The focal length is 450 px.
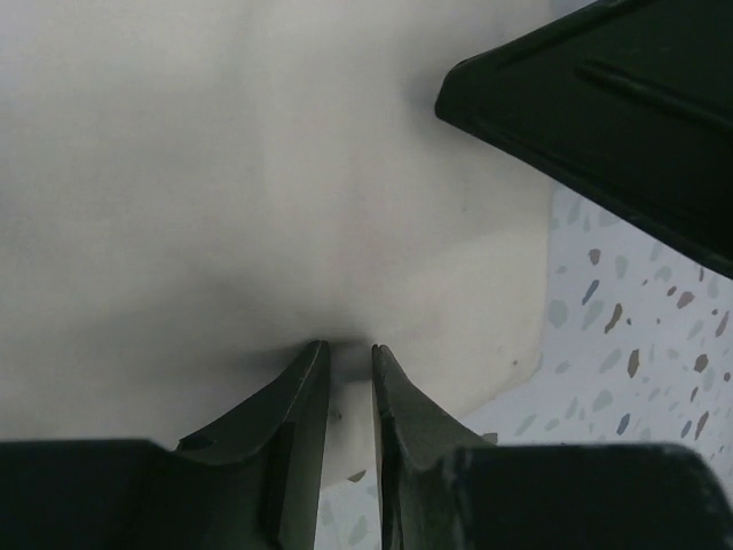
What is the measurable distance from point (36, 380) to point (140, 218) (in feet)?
0.160

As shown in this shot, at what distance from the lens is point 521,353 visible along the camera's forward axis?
0.224m

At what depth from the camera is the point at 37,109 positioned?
9.8 cm

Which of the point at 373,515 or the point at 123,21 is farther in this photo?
the point at 373,515

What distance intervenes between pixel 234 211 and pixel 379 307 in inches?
2.52

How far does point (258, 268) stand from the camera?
5.24 inches

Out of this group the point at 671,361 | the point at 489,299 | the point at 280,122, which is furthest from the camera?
the point at 671,361

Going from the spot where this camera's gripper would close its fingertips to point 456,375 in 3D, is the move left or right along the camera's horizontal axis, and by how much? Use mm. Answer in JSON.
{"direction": "right", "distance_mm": 45}

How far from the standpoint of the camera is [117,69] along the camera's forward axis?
10.3 centimetres

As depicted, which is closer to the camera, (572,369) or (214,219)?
(214,219)

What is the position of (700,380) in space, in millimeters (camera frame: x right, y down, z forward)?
(255, 80, 344)

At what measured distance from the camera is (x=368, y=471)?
0.630 ft

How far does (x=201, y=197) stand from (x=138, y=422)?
0.222ft

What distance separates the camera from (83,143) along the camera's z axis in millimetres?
104

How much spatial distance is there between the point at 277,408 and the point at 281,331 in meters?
0.057

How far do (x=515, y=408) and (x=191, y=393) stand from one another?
16.7 centimetres

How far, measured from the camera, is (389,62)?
0.441 ft

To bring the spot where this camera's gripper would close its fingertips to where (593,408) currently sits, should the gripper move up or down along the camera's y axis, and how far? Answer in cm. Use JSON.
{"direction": "down", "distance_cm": 5.6}

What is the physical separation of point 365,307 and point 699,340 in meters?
0.296

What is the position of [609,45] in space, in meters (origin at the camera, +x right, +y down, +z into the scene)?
(0.051, -0.050, 0.095)

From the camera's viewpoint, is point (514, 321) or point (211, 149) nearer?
point (211, 149)

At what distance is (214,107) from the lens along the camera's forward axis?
0.374 feet

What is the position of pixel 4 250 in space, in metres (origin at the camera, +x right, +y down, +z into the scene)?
(-0.085, -0.007, 0.102)

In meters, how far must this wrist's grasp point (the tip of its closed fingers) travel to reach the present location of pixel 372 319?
0.019

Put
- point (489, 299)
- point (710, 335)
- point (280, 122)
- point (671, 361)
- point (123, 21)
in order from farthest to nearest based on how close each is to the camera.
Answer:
point (710, 335) → point (671, 361) → point (489, 299) → point (280, 122) → point (123, 21)

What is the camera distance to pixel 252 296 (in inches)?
5.36

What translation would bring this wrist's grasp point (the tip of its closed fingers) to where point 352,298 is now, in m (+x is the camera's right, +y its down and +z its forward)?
(0.001, -0.018, 0.007)
